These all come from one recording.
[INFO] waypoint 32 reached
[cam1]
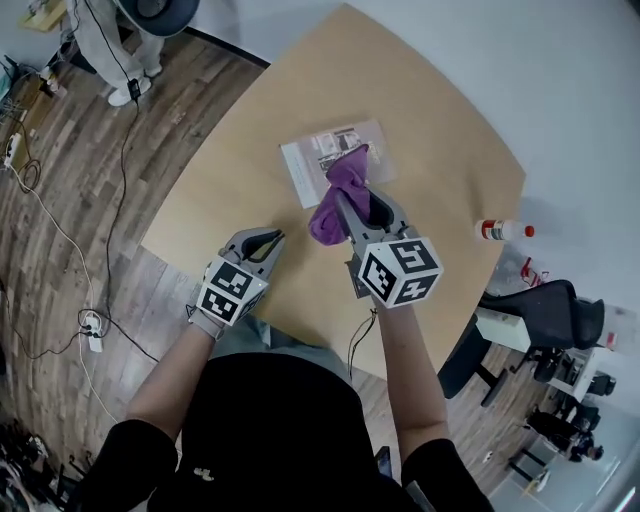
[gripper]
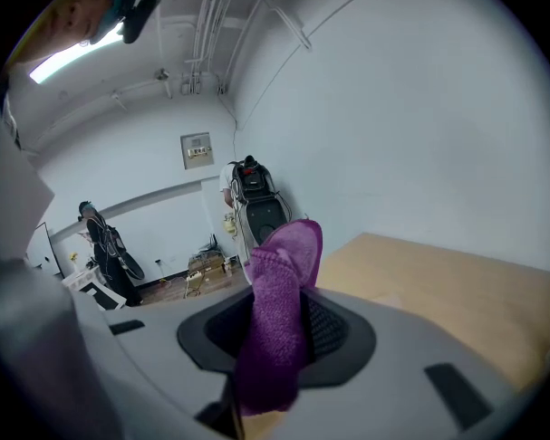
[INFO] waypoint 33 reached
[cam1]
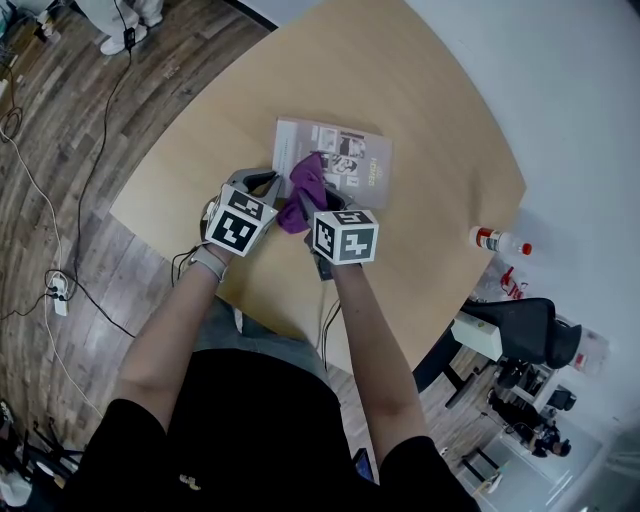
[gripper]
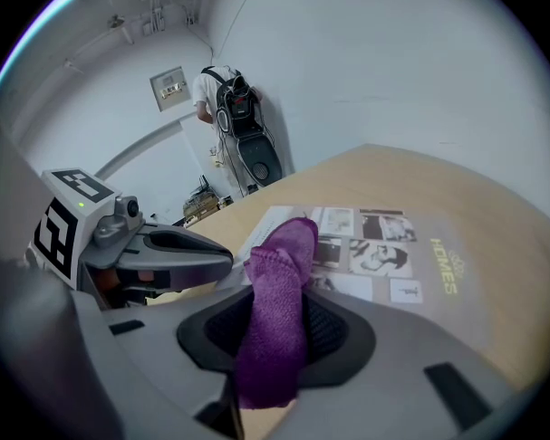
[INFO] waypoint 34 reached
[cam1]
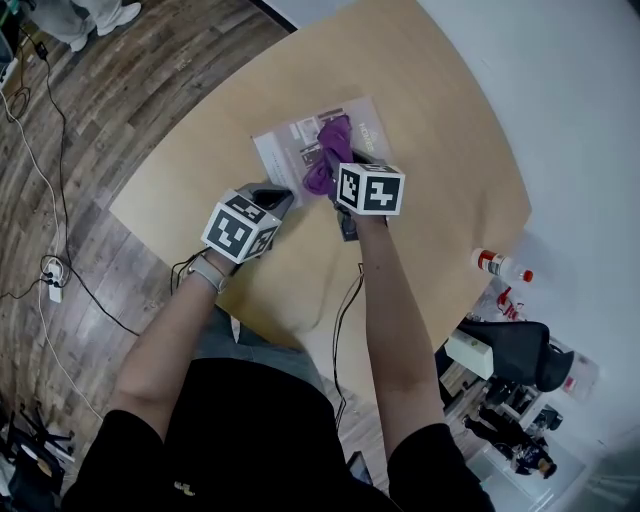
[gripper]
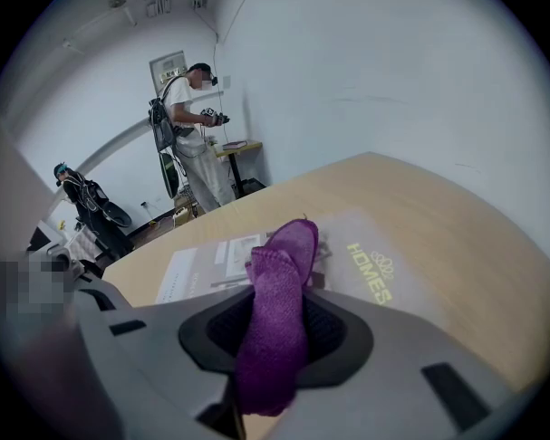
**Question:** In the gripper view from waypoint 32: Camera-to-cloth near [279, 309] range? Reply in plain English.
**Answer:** 0.08 m or so.

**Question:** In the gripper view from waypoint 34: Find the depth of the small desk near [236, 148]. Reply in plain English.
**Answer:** Looks like 1.44 m.

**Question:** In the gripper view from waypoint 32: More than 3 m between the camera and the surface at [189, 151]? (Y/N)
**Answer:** N

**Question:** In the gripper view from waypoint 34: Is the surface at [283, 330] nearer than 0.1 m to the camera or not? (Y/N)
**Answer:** Y

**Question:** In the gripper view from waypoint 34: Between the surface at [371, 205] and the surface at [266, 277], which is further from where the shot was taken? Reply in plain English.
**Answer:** The surface at [371, 205], I'd say.

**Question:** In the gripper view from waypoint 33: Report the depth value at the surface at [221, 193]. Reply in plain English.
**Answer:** Estimated at 2.22 m.

